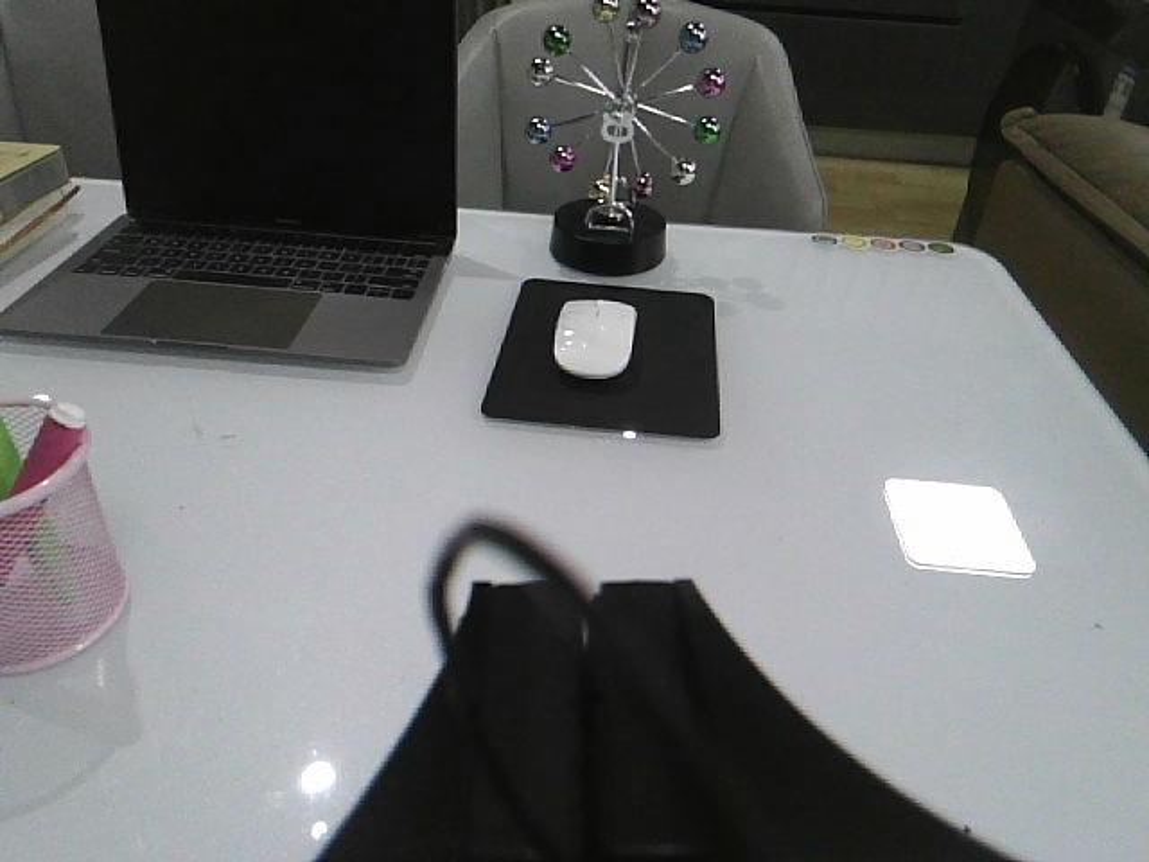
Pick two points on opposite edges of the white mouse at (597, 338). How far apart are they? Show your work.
Actual span ≈ 5.7 cm
Opposite edges: (554, 332), (631, 344)
Apparent span = √((631 - 554)² + (344 - 332)²) = 78 px
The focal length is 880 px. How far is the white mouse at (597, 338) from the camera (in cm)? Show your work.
Depth = focal length · actual span / apparent span = 880 · 5.7 / 78 = 64.3 cm
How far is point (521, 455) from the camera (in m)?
0.56
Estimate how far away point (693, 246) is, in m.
0.83
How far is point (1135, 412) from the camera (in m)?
1.17
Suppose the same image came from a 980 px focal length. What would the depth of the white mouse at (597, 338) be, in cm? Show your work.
Depth = focal length · actual span / apparent span = 980 · 5.7 / 78 = 71.6 cm
